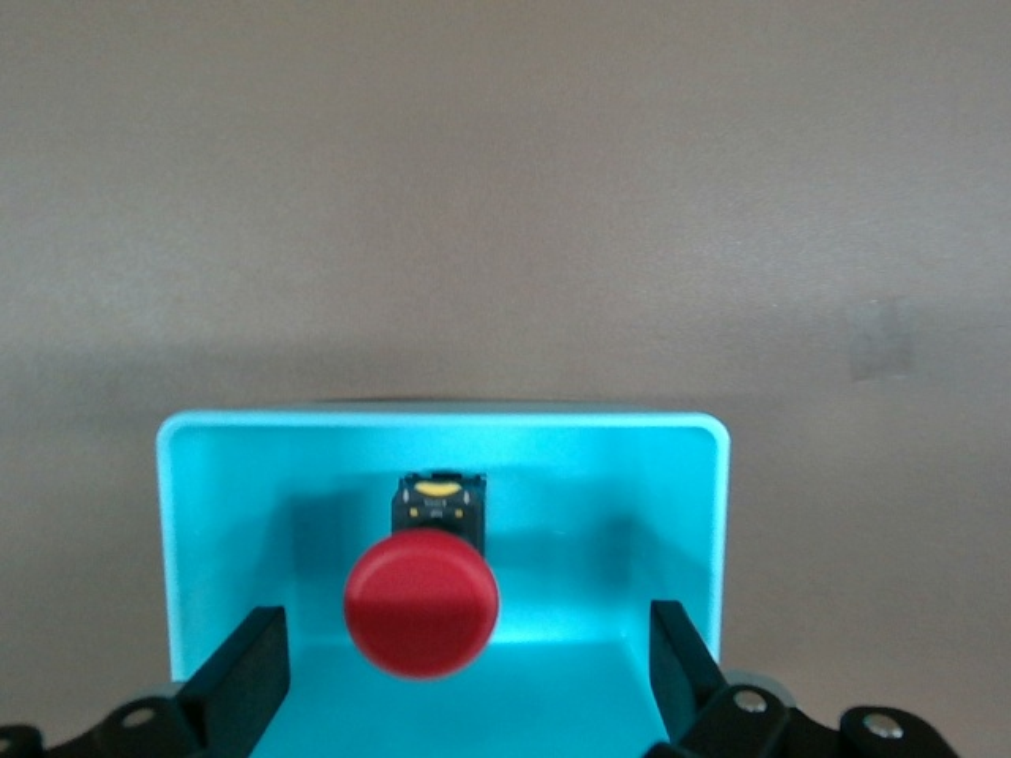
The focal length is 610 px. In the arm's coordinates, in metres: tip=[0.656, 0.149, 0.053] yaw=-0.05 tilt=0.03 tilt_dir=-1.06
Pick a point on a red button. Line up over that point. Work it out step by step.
Red button: at (422, 600)
Where the gripper would land: (472, 617)
Offset right in the image ≈ -0.011 m
Offset up in the image ≈ 0.013 m
Image right, in the arm's axes = (cos(yaw), sin(yaw)) = (cos(-0.05), sin(-0.05)) = (0.999, -0.050)
Image up, in the arm's axes = (-sin(yaw), cos(yaw)) = (0.050, 0.999)
Move = offset right × image right + offset up × image up = -0.011 × (0.999, -0.050) + 0.013 × (0.050, 0.999) = (-0.010, 0.014) m
Target = tip + move = (0.656, 0.149) + (-0.010, 0.014) = (0.646, 0.163) m
Length of the move = √((-0.010)² + 0.014²) = 0.017 m
Lined up before the move (within 0.02 m)? 0.017 < 0.02, so yes
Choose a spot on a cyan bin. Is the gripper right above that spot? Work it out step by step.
Cyan bin: at (207, 506)
Where the gripper would land: (472, 617)
Offset right in the image ≈ -0.072 m
Offset up in the image ≈ 0.030 m
Image right, in the arm's axes = (cos(yaw), sin(yaw)) = (cos(-0.05), sin(-0.05)) = (0.999, -0.050)
Image up, in the arm's axes = (-sin(yaw), cos(yaw)) = (0.050, 0.999)
Move = offset right × image right + offset up × image up = -0.072 × (0.999, -0.050) + 0.030 × (0.050, 0.999) = (-0.070, 0.034) m
Target = tip + move = (0.656, 0.149) + (-0.070, 0.034) = (0.586, 0.183) m
Length of the move = √((-0.070)² + 0.034²) = 0.078 m
Lined up (within 0.02 m)? 0.078 ≥ 0.02, so no
